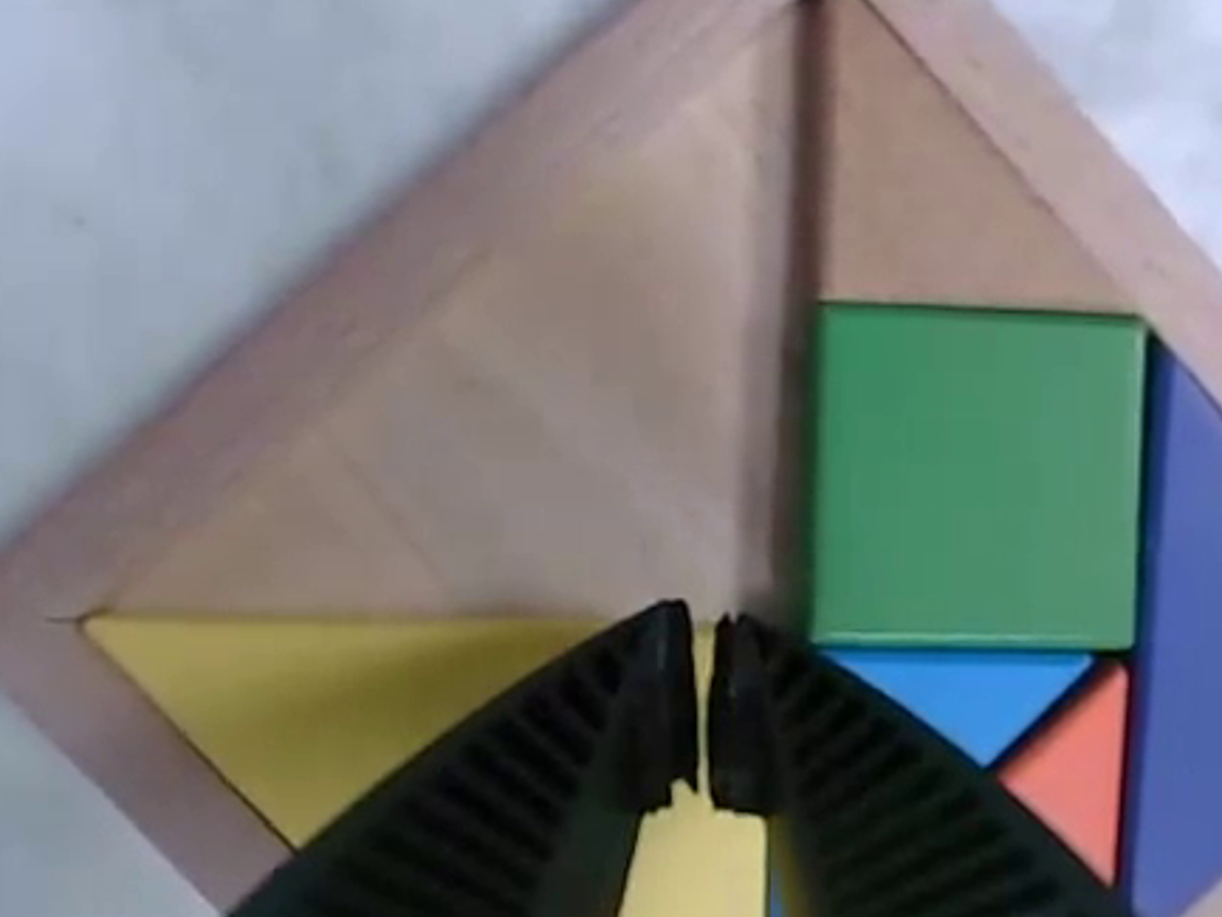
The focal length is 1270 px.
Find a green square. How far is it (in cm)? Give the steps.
Position in the image: (975, 475)
Edges: (967, 648), (984, 312)
Apparent size = √((984 - 967)² + (648 - 312)²) = 336 px
True size ≈ 3.5 cm
Depth = focal length · true size / apparent size = 1270 · 3.5 / 336 = 13.2 cm
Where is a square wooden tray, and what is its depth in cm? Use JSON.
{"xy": [416, 255], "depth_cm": 13.2}
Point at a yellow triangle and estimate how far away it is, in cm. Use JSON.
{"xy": [306, 703], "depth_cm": 13.1}
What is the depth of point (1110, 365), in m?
0.134
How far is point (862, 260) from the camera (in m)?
0.132
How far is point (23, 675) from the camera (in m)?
0.129
